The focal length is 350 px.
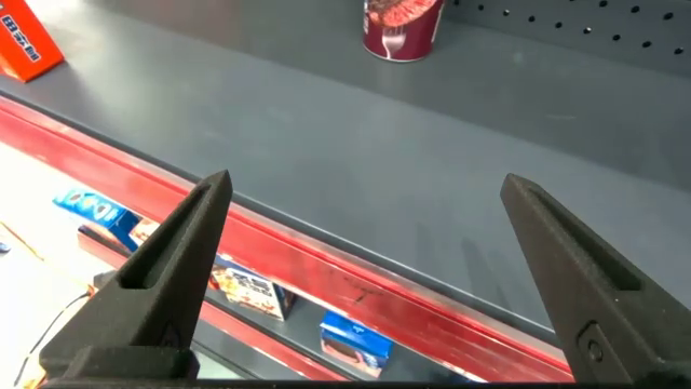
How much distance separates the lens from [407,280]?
0.731ft

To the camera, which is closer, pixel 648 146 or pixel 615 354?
pixel 615 354

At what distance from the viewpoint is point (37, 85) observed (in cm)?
31.0

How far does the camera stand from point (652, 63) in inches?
13.76

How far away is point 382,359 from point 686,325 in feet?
1.514

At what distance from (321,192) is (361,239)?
4.5 centimetres

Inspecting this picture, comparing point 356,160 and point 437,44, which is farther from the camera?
point 437,44

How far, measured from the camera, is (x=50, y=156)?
306 millimetres

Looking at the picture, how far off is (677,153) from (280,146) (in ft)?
1.053

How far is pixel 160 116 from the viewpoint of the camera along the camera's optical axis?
290 mm

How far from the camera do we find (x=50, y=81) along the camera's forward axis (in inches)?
12.34

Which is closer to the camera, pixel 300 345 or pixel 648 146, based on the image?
pixel 648 146

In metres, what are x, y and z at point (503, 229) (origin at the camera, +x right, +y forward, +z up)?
(0.109, 0.238, -0.024)

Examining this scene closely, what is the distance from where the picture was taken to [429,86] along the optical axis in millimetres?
321

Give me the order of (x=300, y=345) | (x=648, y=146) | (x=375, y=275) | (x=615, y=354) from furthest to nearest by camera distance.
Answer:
(x=300, y=345)
(x=648, y=146)
(x=375, y=275)
(x=615, y=354)

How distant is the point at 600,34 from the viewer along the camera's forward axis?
1.151 ft

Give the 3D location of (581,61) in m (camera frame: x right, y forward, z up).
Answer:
(0.243, 0.354, 0.135)

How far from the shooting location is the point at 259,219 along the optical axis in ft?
0.812

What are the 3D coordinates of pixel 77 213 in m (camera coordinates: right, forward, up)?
(-0.457, 0.610, -0.033)

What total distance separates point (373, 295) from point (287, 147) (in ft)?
0.415

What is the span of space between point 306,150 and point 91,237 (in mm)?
605

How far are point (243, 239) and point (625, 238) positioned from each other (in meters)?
0.268

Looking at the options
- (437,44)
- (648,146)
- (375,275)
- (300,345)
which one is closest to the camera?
(375,275)
